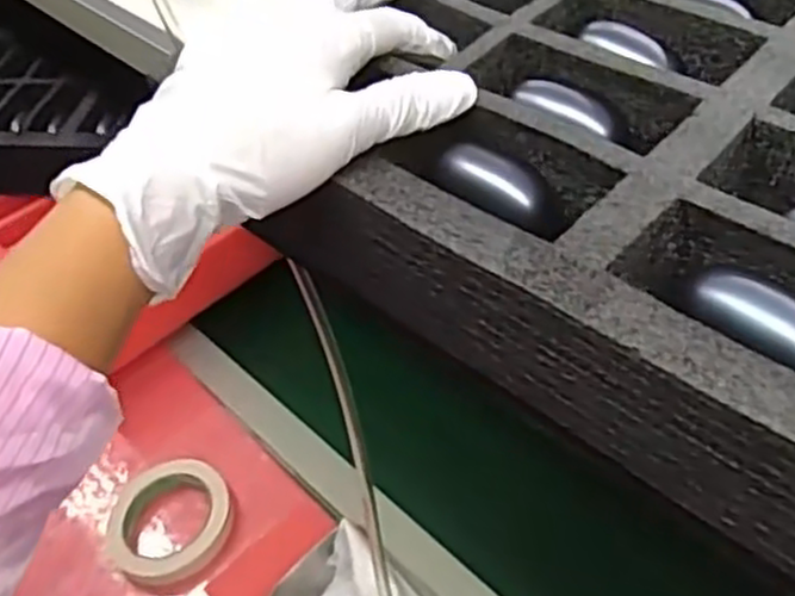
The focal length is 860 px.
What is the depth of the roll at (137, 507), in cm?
78.7
